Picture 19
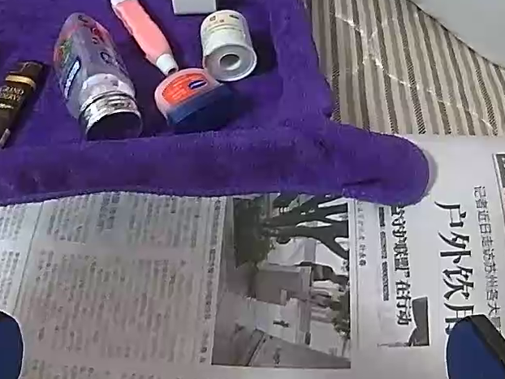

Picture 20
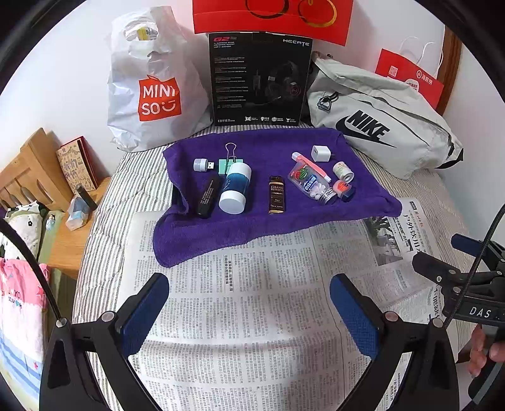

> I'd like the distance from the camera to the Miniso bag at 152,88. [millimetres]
255 mm.
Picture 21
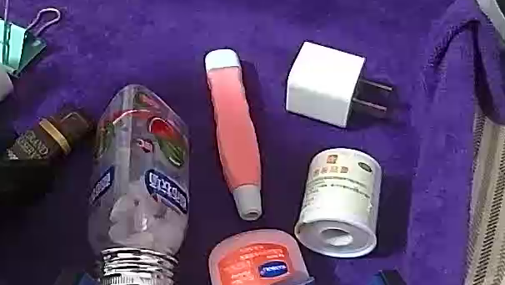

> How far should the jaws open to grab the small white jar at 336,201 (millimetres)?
27 mm.
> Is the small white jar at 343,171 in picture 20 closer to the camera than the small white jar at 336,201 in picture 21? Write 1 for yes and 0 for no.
0
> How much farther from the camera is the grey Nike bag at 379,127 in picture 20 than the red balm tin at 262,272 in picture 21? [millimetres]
136 mm.
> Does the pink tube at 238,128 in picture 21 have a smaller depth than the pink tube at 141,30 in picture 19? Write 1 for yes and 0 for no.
1
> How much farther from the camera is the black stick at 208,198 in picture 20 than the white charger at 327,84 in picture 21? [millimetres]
69 mm.
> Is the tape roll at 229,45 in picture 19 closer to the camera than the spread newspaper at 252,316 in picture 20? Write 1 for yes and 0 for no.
0
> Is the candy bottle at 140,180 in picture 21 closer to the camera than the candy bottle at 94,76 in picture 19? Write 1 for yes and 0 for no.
1
